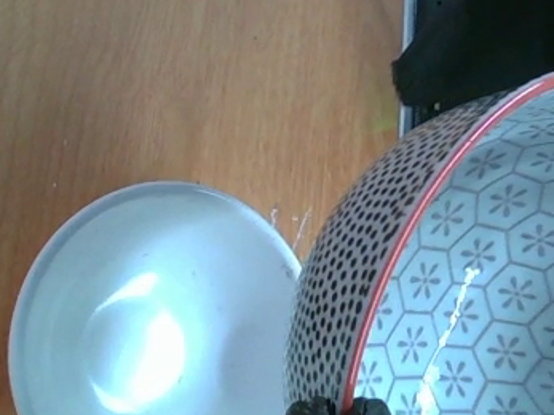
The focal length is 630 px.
**Question:** Depth to the surface at x=106, y=203, please. [cm]
**Answer:** About 21.9 centimetres.

**Question:** Distance from camera to the surface at x=353, y=176: does it exceed 20 centimetres? Yes or no?
**Answer:** yes

**Question:** From where this photo was taken, how far away is the pale grey bowl at x=146, y=347? [cm]
**Answer:** The depth is 25.9 centimetres.

**Question:** Would you say the surface at x=510, y=72 is behind the surface at x=395, y=45, depth-wise, from the camera's view? Yes or no?
**Answer:** no

**Question:** please estimate depth for the surface at x=125, y=85
[cm]
**Answer:** The camera is 29.7 centimetres from the surface at x=125, y=85.

**Question:** Work out how far the surface at x=165, y=205 is from the camera's viewpoint. [cm]
**Answer:** Roughly 24.1 centimetres.

**Question:** What's the distance to the surface at x=99, y=248 from the camera position? [cm]
**Answer:** The surface at x=99, y=248 sits about 23.8 centimetres away.

